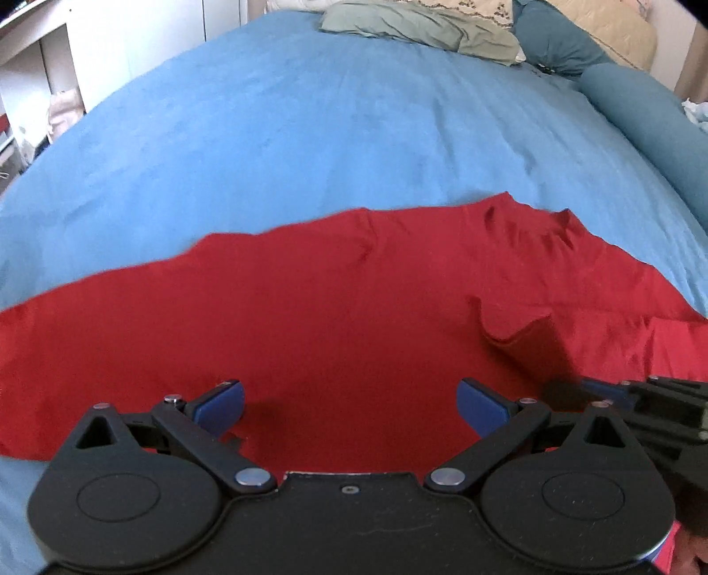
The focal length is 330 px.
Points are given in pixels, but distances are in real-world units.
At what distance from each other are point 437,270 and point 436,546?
194 mm

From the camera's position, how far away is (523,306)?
21.0cm

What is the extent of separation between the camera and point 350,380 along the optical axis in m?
0.17

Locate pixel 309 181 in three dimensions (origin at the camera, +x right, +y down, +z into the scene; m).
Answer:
(-0.037, -0.108, 0.266)

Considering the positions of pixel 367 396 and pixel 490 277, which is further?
pixel 490 277

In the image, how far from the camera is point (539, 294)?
21.7 centimetres

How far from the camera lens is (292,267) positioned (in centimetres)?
20.9

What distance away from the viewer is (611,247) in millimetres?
266

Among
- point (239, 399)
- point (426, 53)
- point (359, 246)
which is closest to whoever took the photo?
point (239, 399)

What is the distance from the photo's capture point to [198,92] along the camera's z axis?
0.37 meters

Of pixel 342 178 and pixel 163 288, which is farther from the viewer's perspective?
pixel 342 178

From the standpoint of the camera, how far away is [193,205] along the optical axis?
238mm

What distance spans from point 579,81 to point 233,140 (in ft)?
3.64

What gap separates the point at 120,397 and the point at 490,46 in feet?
3.71

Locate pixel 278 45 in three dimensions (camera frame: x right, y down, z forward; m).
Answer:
(-0.167, -0.589, 0.547)

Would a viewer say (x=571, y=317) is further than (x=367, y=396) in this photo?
Yes

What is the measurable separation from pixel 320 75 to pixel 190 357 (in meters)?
0.49

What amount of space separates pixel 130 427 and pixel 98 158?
1.230 ft

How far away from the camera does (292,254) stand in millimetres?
215

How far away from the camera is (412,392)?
0.17 metres

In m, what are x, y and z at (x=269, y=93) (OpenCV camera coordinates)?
(-0.118, -0.302, 0.379)

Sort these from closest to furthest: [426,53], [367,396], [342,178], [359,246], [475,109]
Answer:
1. [367,396]
2. [359,246]
3. [342,178]
4. [475,109]
5. [426,53]

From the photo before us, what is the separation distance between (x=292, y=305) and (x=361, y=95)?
14.36 inches
